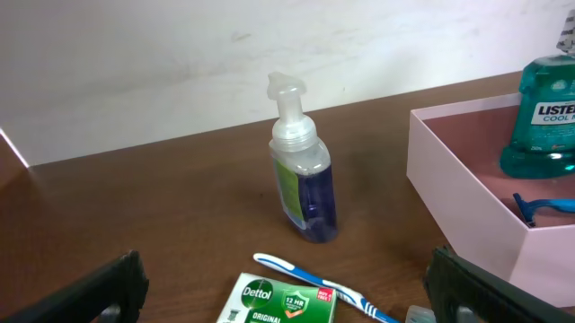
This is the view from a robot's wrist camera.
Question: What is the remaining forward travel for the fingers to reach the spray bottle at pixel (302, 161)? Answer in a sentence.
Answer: Ignoring sideways offset, the spray bottle at pixel (302, 161) is ahead of the fingertips along the tool axis by 16.6 cm.

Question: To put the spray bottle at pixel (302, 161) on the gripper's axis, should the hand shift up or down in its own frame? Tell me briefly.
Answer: Go down.

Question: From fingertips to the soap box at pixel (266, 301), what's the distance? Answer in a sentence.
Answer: The gap from the gripper tips to the soap box at pixel (266, 301) is around 16.1 cm.

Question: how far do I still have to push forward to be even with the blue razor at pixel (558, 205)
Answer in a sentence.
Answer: The forward offset of the blue razor at pixel (558, 205) from the gripper's fingertips along the gripper's pointing direction is 16.9 cm.

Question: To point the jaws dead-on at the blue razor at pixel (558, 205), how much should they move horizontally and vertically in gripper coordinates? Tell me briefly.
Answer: The gripper should go 26.9 cm right and 9.2 cm down.

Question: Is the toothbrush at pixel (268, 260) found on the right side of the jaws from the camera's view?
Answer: no

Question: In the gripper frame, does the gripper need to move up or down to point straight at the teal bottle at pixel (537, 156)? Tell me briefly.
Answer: Move down.

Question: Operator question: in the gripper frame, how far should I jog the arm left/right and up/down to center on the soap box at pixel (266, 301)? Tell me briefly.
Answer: Move the gripper 1.7 cm left and 13.2 cm down.

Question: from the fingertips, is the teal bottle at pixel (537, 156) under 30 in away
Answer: yes

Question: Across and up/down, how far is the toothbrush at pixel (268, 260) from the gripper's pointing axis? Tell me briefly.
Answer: Shift 2.0 cm left and 14.8 cm down.

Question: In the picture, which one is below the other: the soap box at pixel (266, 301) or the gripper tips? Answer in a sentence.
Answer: The soap box at pixel (266, 301) appears below the gripper tips in the picture.

